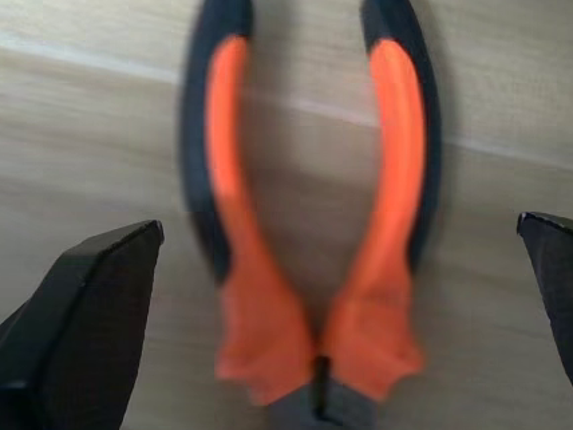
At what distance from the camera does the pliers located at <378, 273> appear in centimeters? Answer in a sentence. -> In camera coordinates, the pliers located at <378, 273> have a depth of 11.7 cm.
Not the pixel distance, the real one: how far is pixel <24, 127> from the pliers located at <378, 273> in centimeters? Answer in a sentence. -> The estimated distance from the pliers located at <378, 273> to pixel <24, 127> is 9.1 cm.
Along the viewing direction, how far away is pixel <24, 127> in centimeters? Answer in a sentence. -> The camera's distance to pixel <24, 127> comes out to 12.7 cm.
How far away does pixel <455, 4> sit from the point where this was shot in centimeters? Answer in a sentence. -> Pixel <455, 4> appears at a camera distance of 13.8 cm.
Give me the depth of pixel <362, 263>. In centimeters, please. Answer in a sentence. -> Seen from the camera, pixel <362, 263> lies at a depth of 11.9 cm.
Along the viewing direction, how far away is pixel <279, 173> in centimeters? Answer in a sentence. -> The range from the camera to pixel <279, 173> is 12.9 cm.
